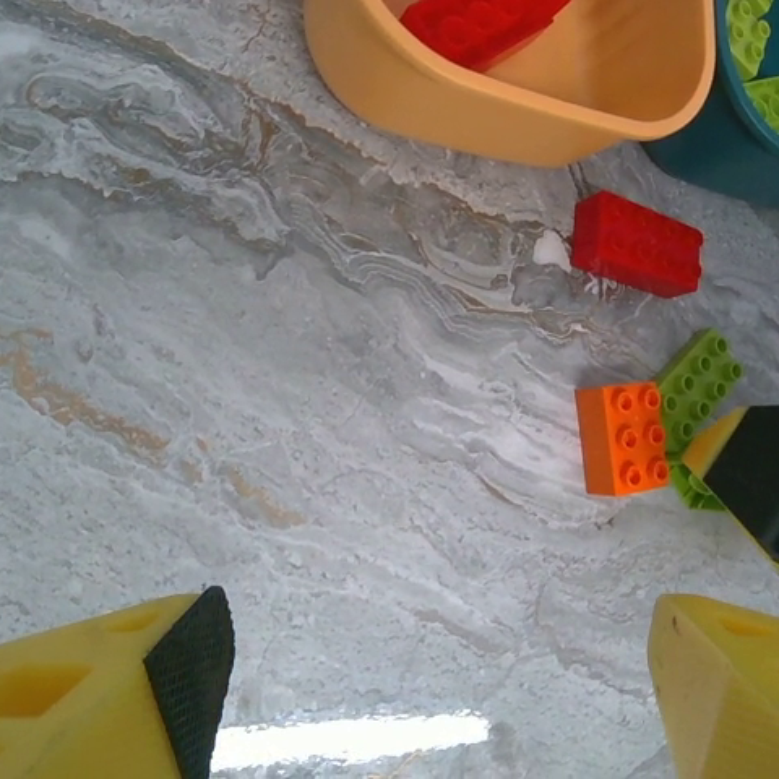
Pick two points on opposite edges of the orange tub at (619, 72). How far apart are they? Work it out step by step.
True size: about 15.0 cm
Opposite edges: (327, 83), (710, 83)
Size in the image = 710 - 327 = 383 px
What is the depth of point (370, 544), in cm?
24.0
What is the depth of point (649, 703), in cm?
29.5
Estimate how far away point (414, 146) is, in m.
0.26
